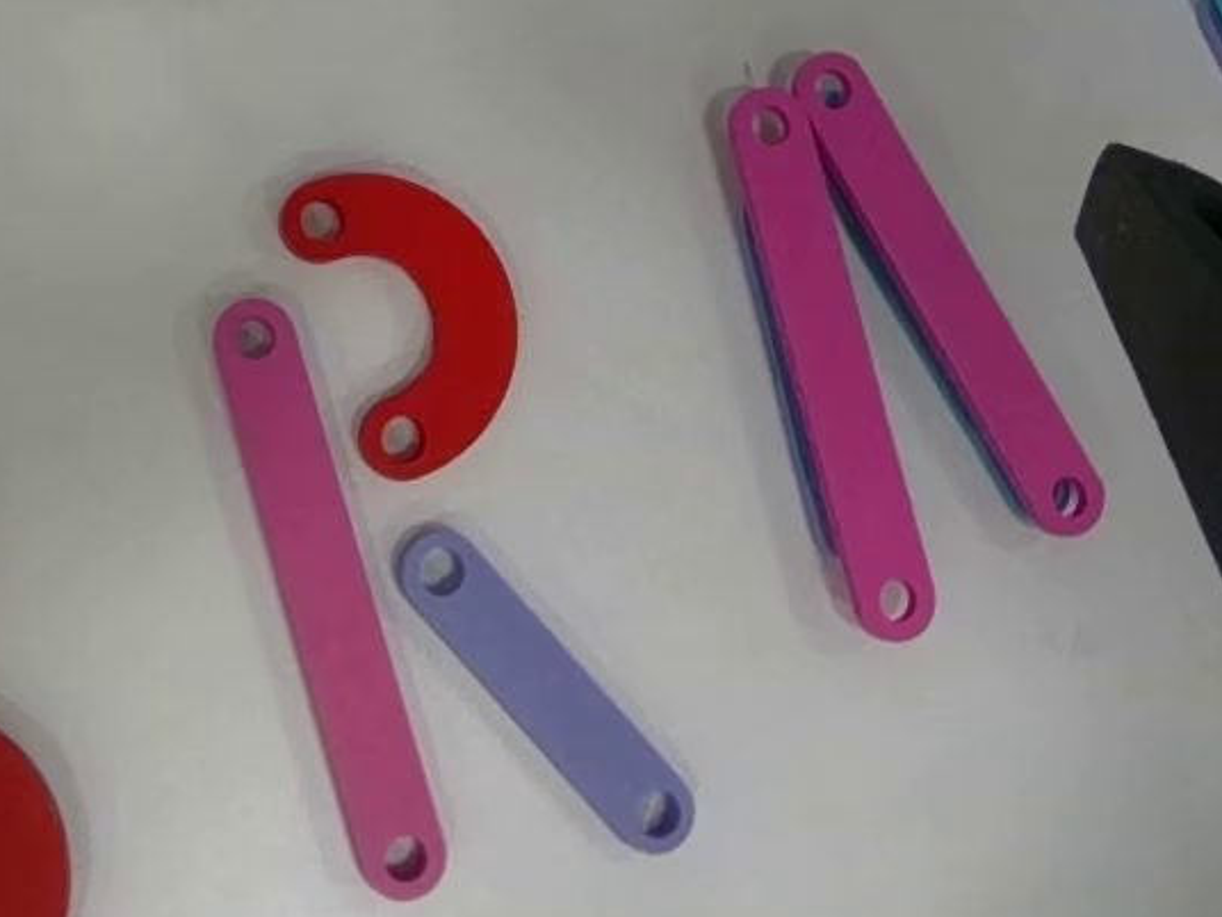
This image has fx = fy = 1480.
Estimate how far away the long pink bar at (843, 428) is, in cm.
33.8
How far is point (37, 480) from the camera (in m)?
0.30
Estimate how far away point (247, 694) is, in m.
0.31
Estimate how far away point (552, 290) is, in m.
0.34
